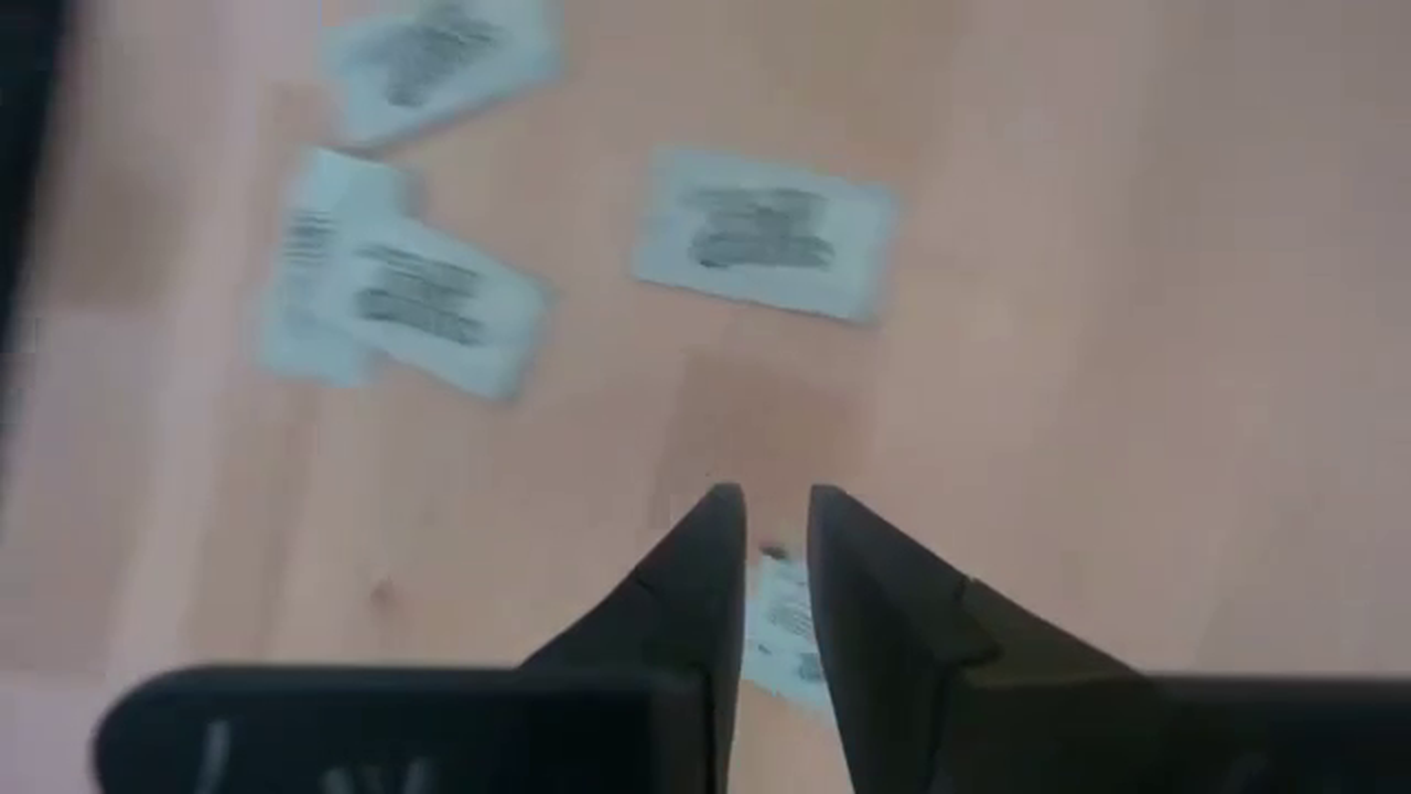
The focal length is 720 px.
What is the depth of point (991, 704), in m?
0.051
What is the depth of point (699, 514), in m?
0.089
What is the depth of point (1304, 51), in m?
0.165
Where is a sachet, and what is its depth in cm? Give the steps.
Pixel: (772, 629)
Endpoints: (762, 559), (788, 698)
Size in pixels = sqrt((788 - 762)^2 + (698 - 559)^2) = 141 px
Actual size ≈ 3.8 cm
Distance = focal length * actual size / size in pixels = 720 * 3.8 / 141 = 19.4 cm
